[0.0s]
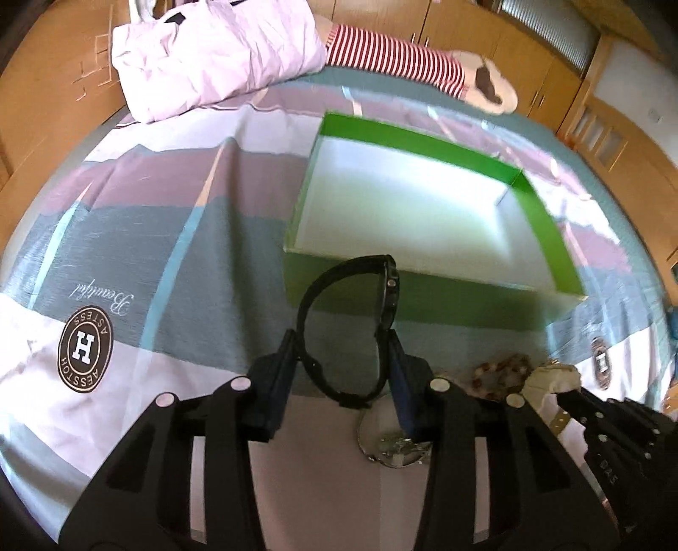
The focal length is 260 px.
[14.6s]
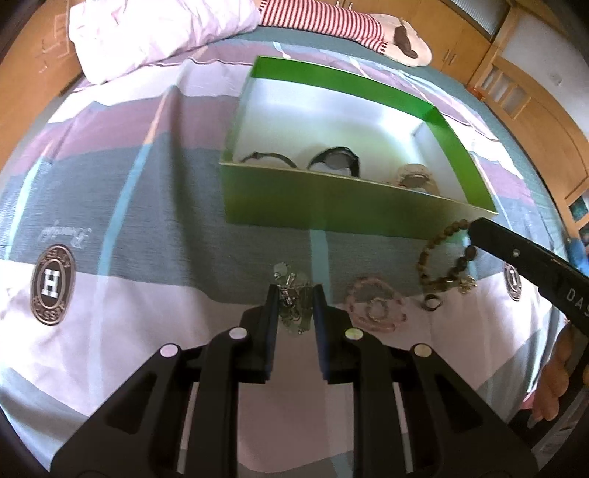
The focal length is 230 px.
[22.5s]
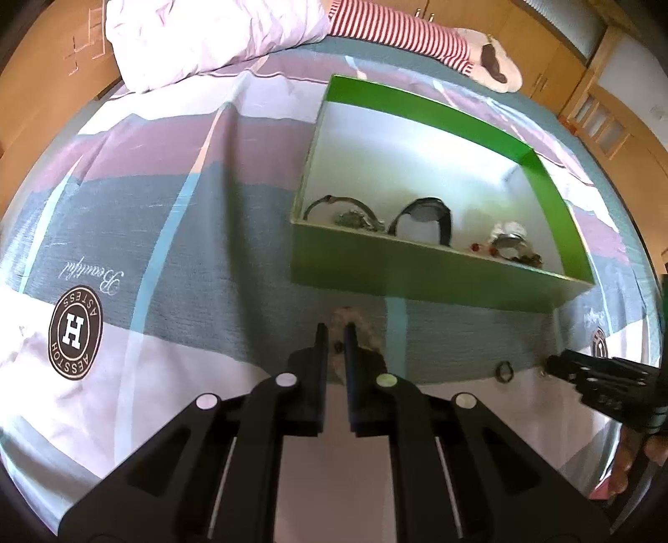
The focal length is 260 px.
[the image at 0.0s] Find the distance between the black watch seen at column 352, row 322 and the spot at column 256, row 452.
About 12.1 cm.
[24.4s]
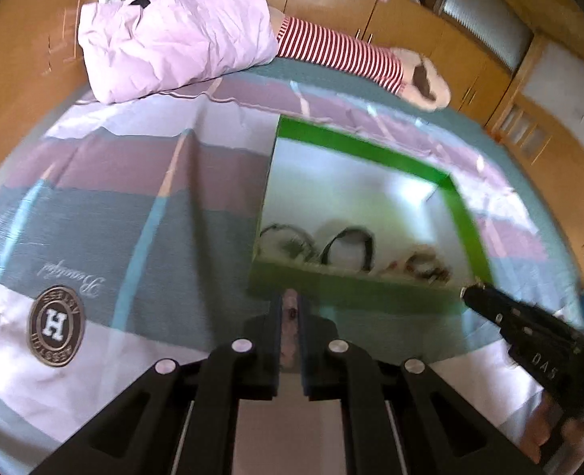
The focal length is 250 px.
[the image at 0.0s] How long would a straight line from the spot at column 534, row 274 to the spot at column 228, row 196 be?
Roughly 35.3 cm.
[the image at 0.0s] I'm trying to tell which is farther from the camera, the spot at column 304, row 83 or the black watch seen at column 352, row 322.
The spot at column 304, row 83 is further.
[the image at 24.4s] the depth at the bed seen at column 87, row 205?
Maybe 21.7 cm.
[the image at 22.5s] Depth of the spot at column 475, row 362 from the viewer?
Close to 17.2 cm.
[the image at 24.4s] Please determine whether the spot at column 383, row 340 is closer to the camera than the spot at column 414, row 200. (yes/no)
yes
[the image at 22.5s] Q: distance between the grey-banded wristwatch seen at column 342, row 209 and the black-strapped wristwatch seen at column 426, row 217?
It comes to 7.6 cm.
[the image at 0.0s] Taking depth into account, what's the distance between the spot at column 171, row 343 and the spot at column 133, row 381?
Straight line: 4.8 cm.
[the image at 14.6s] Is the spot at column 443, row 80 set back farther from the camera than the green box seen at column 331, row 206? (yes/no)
yes
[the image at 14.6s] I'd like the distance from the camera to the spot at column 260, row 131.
Estimated at 24.3 cm.
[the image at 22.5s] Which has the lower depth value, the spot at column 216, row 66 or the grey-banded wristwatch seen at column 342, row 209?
It's the grey-banded wristwatch seen at column 342, row 209.
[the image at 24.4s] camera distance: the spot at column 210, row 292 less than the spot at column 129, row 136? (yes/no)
yes
